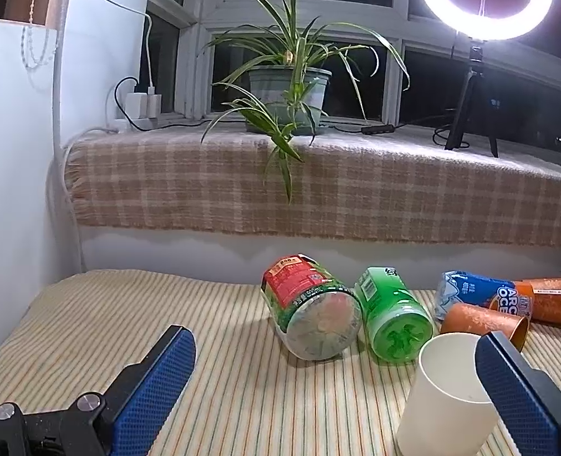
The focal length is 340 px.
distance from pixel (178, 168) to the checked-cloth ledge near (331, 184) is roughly 8.5 in
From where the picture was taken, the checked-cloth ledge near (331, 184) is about 18.0 in away.
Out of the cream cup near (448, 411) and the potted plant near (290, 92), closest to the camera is the cream cup.
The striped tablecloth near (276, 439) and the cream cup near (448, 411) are 5.4 in apart.
